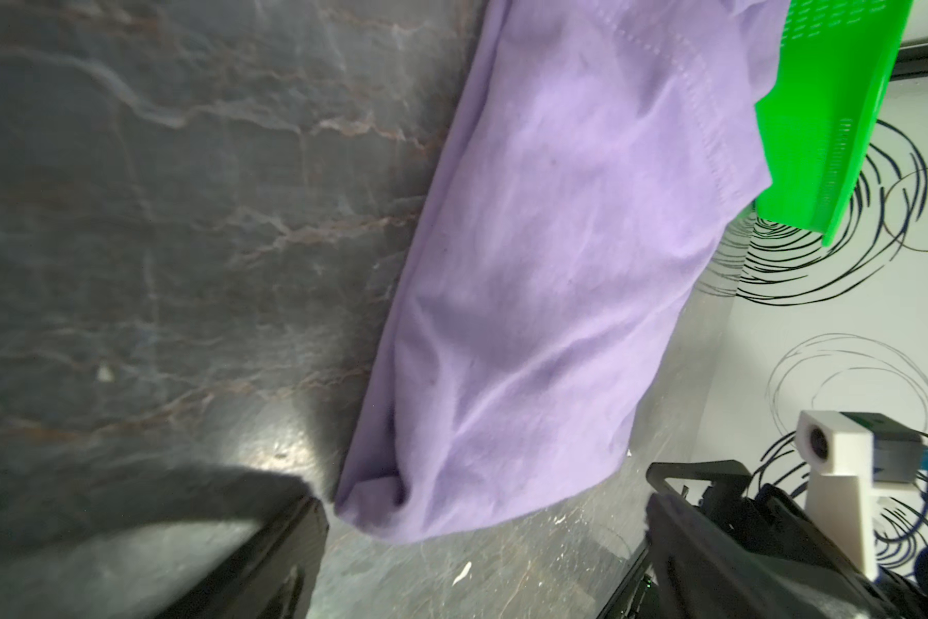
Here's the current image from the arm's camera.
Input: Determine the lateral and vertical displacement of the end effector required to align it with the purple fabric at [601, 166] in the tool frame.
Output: right by 0.036 m and up by 0.078 m
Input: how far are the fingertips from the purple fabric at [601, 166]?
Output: 0.100 m
